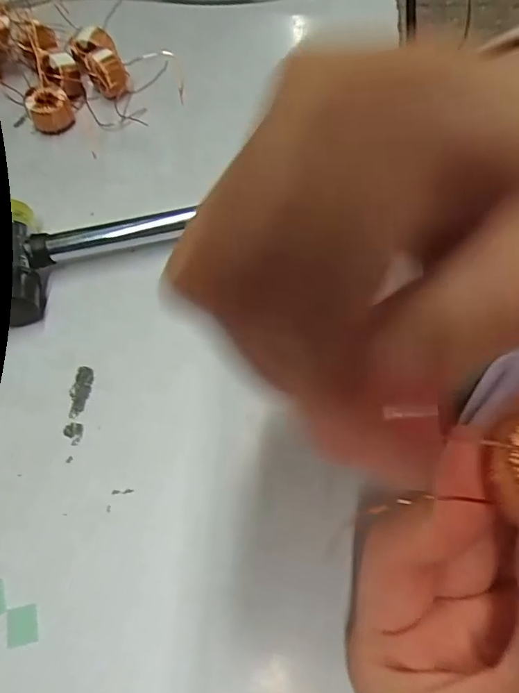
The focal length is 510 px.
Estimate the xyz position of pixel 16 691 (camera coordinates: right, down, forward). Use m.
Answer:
(-0.079, 0.113, 0.167)

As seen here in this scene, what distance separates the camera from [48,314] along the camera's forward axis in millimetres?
235

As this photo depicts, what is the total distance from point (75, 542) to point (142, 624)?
3.9cm

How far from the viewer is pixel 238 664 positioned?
0.549ft

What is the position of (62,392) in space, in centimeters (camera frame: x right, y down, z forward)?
(-8.3, 2.0, 21.7)

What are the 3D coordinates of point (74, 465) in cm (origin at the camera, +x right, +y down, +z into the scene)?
(-7.3, 4.7, 20.2)

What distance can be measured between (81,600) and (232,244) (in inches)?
6.00

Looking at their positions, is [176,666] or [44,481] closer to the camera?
[176,666]

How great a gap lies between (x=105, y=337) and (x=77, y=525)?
0.262 feet

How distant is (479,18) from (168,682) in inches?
67.72

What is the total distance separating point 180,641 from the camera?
171mm

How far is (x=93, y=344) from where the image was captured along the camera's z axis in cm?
22.7

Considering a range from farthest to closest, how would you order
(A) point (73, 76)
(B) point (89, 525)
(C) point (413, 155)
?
(A) point (73, 76) → (B) point (89, 525) → (C) point (413, 155)

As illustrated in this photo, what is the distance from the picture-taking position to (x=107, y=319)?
231 mm

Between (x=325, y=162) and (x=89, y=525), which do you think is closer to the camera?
(x=325, y=162)

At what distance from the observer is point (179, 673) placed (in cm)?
16.6

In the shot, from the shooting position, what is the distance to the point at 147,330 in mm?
224

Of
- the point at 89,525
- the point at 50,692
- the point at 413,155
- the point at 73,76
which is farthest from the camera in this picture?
the point at 73,76

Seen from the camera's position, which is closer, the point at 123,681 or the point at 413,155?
the point at 413,155

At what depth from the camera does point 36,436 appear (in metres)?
0.208

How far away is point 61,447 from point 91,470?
17mm

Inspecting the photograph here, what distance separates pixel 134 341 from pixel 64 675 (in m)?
0.124

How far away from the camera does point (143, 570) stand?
18.3 centimetres
